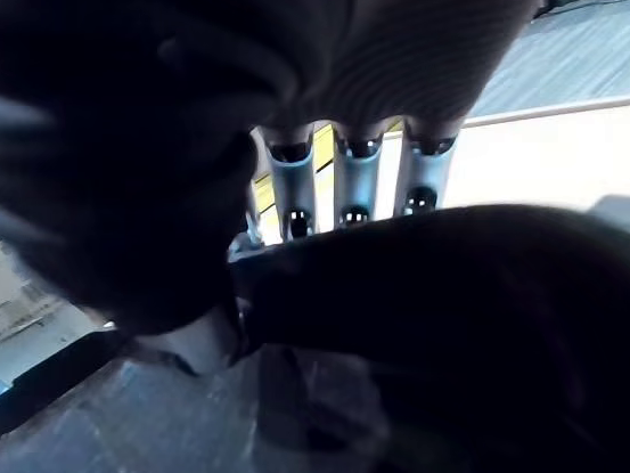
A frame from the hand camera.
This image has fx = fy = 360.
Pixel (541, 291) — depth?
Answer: 0.104 m.
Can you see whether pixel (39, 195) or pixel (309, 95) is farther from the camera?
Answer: Pixel (309, 95).
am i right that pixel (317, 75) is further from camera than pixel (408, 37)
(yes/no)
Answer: No.
